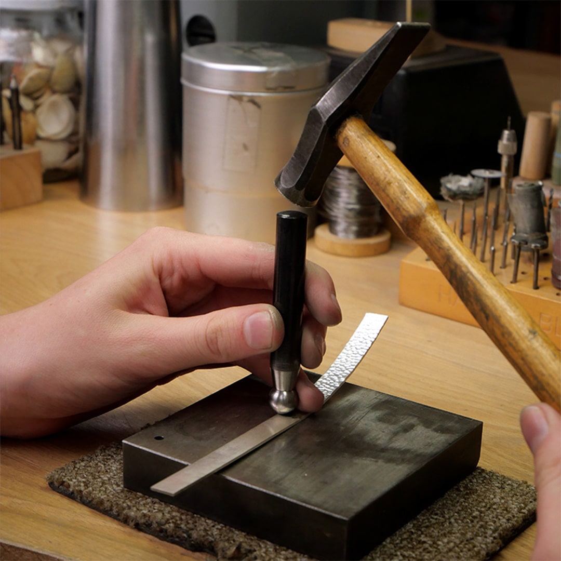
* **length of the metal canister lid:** 109 millimetres
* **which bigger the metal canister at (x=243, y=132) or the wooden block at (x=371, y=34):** the metal canister
